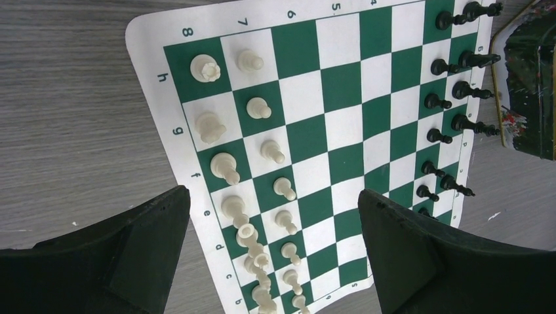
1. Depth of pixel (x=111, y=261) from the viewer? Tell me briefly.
Depth: 7.9 centimeters.
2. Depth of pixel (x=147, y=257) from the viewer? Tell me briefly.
Depth: 10.0 centimeters.
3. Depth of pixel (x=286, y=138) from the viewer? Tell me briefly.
Depth: 23.6 centimeters.
